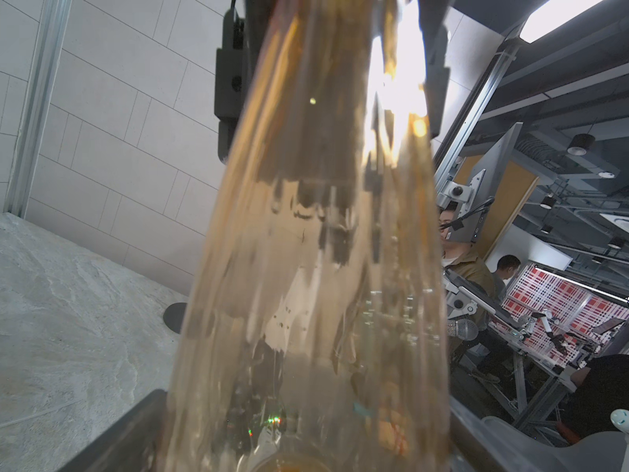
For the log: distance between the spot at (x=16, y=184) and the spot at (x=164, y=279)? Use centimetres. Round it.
43
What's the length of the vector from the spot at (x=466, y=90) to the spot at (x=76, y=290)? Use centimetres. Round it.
100
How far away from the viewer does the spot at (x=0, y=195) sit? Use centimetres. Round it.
63
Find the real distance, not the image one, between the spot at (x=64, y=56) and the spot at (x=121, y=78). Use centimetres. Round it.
13
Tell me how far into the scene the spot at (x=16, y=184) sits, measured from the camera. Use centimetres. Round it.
64
